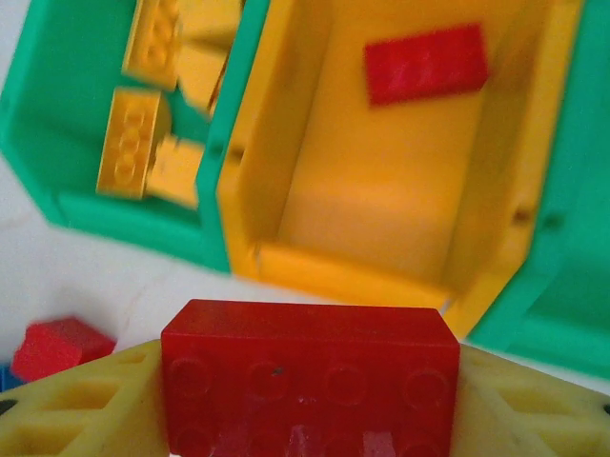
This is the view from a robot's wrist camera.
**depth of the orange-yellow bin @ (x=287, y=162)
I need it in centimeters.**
20.8

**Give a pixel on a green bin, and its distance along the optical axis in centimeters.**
(x=38, y=125), 19.1 cm

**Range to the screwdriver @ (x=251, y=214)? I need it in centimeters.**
not visible

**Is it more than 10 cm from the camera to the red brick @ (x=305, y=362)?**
no

